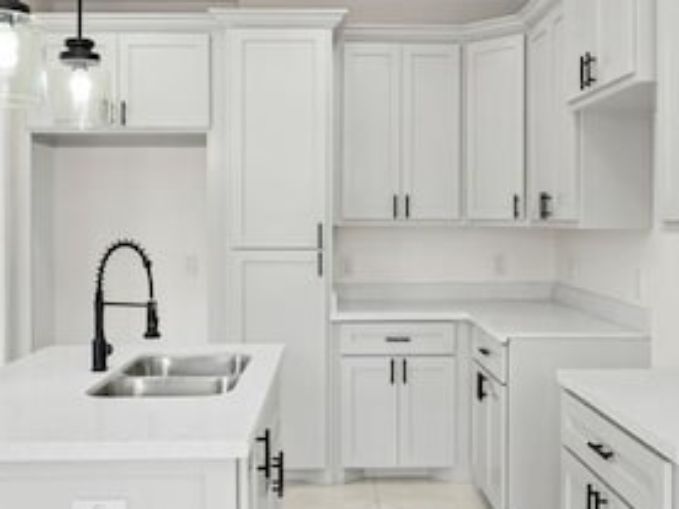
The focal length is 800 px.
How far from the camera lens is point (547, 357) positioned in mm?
3455

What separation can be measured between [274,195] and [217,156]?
16.0 inches

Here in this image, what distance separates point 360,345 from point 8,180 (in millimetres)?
2118

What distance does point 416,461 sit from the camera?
4.28 m

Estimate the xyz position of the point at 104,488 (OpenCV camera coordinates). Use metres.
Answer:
(-0.53, 0.53, 1.85)

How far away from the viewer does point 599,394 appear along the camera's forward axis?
2.24 meters

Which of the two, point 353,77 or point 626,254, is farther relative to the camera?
point 353,77

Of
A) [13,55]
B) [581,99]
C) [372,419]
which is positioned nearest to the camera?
[13,55]

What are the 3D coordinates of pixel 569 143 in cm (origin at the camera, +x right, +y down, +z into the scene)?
(103, -50, 355)

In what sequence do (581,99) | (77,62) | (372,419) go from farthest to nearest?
(372,419) > (581,99) > (77,62)

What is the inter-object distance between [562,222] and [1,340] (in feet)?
9.82

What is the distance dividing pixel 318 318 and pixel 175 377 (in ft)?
5.18

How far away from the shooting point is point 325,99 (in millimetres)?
4198

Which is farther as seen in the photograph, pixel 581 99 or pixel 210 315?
pixel 210 315

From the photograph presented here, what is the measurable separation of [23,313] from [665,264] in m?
3.32

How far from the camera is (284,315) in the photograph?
4248 millimetres

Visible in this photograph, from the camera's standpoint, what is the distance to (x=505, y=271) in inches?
188

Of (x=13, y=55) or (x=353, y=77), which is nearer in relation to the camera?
(x=13, y=55)

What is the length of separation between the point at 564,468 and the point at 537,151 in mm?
1982

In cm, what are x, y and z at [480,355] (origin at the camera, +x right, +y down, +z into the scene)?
(69, 49, 394)

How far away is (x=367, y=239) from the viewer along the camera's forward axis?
4776 mm

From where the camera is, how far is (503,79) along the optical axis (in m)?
4.32

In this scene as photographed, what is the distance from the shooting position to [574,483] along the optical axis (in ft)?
8.03
